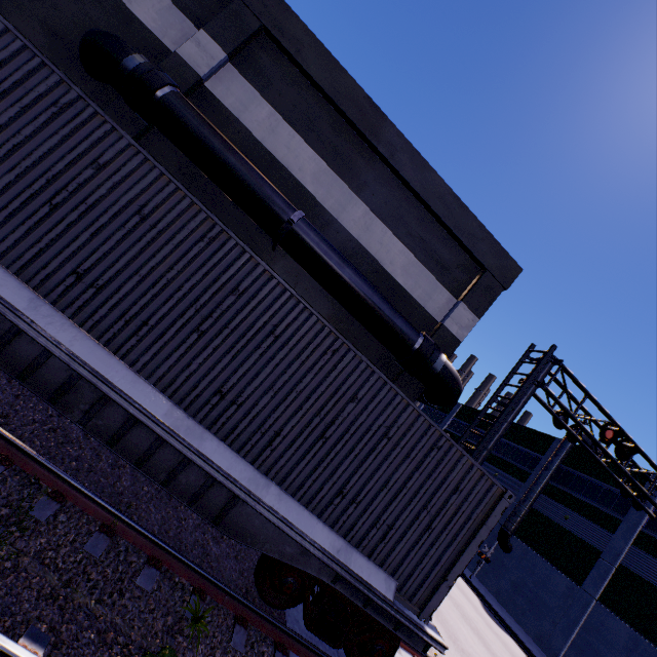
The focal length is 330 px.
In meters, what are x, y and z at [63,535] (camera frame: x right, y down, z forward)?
(-3.19, 2.49, 3.95)

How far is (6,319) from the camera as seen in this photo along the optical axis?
13.8 feet

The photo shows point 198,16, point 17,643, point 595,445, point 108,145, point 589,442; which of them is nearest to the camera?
point 17,643

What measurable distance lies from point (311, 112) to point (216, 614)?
11.9m

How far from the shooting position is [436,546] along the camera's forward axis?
18.6ft

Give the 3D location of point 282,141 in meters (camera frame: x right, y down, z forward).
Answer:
(-1.37, -5.60, 9.82)

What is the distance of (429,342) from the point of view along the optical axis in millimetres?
9227

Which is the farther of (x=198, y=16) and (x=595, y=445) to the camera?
(x=595, y=445)

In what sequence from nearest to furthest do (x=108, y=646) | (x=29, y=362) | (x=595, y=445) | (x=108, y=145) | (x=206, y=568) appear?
(x=108, y=646) < (x=29, y=362) < (x=108, y=145) < (x=206, y=568) < (x=595, y=445)

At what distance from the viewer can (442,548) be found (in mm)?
5719

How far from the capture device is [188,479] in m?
4.70

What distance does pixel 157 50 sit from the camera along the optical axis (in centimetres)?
905

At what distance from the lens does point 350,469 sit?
17.5ft

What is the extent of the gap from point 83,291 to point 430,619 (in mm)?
7857

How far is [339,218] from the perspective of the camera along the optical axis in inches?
402

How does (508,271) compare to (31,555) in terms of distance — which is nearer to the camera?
(31,555)

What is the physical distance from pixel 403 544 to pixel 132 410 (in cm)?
478

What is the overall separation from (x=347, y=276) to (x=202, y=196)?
4.75 meters

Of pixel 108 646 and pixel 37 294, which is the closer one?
pixel 108 646

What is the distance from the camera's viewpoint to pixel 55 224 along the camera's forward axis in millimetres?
4418

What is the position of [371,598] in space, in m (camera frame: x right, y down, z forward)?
(0.67, 4.25, 5.16)

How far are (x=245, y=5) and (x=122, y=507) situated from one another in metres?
12.7

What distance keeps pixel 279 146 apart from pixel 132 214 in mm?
6548
